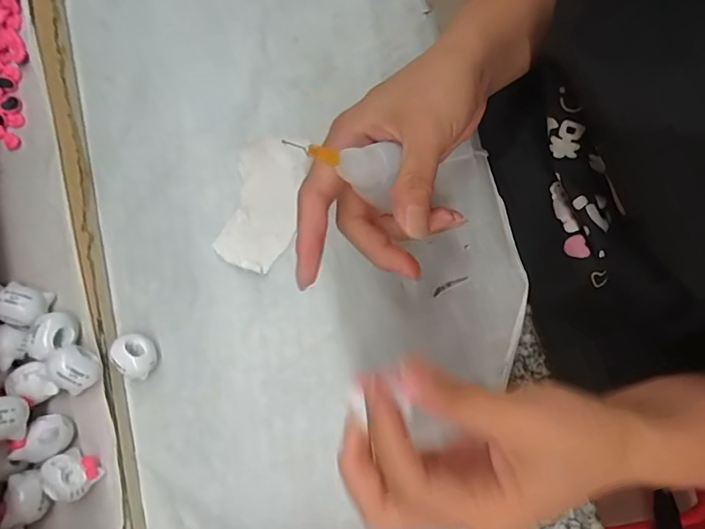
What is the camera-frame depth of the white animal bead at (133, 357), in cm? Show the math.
Edge pixels: (108, 356), (159, 356)
Actual size across the line of sight ≈ 2.9 cm
Apparent size = 159 - 108 = 51 px
Focal length ≈ 500 px
Depth = focal length · actual size / apparent size = 500 · 2.9 / 51 = 28.4 cm
